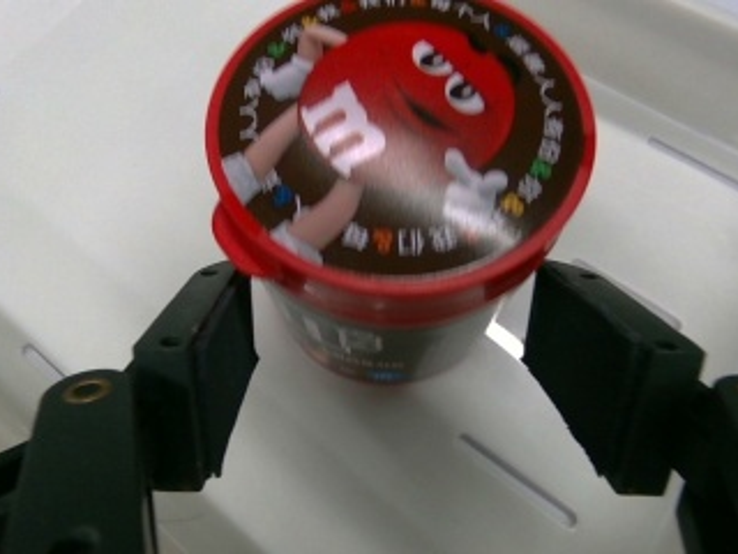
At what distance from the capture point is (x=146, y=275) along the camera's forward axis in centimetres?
15.1

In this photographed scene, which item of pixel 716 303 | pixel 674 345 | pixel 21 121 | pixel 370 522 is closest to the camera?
pixel 674 345

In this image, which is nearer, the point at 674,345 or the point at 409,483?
the point at 674,345

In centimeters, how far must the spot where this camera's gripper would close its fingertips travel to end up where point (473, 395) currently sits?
4.4

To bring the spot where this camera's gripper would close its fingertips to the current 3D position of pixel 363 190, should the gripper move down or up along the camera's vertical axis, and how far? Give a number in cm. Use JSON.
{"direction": "up", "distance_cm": 2.3}

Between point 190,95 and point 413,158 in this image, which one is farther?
point 190,95

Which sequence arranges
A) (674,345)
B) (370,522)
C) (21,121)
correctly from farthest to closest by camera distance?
(21,121) → (370,522) → (674,345)

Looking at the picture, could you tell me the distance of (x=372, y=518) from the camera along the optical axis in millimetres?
128

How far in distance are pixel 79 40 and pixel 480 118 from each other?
17.1cm

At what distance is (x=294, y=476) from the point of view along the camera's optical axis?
0.131m

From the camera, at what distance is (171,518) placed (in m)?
0.127

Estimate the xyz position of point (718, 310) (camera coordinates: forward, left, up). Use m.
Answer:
(0.149, -0.101, -0.010)

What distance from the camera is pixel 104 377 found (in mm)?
68

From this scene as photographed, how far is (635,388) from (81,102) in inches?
7.44

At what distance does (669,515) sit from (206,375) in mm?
124

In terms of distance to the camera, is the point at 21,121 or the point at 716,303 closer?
the point at 716,303

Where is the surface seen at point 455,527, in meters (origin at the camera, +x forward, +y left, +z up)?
(0.128, -0.022, -0.064)

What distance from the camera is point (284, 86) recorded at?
0.089 metres

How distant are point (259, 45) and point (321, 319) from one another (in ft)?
0.164

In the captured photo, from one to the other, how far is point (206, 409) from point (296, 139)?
0.157 feet

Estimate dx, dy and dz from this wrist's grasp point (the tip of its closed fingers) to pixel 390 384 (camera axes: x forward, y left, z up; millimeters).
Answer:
(24, -2, -21)

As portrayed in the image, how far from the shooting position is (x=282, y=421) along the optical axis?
136mm

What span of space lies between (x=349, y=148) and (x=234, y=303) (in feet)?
0.110

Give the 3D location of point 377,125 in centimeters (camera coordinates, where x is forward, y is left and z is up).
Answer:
(8.8, -0.1, 2.7)

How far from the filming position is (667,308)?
5.86 inches

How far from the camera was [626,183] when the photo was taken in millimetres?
164

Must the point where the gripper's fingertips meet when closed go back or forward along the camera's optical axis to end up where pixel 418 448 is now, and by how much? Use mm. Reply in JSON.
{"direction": "forward", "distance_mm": 22}
